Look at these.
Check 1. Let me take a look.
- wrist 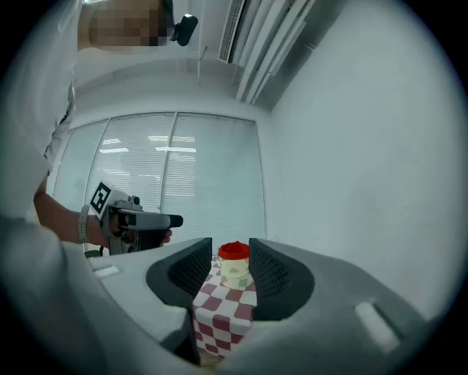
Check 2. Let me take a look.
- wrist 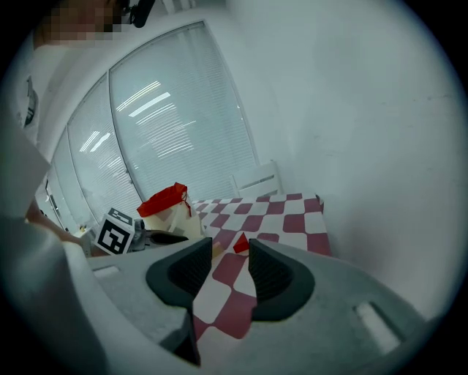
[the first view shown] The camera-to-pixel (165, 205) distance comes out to 99 centimetres.
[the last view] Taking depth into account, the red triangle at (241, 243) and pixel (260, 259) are 21 centimetres apart.
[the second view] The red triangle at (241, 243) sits 27 centimetres from the camera.
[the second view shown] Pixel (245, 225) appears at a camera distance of 38 centimetres.
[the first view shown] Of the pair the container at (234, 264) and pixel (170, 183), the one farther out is pixel (170, 183).
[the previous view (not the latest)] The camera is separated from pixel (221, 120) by 136 centimetres.
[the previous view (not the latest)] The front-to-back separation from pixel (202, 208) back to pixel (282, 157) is 31 centimetres.
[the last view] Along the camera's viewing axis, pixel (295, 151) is 75 centimetres out.
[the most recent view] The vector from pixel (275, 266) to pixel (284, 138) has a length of 91 centimetres.
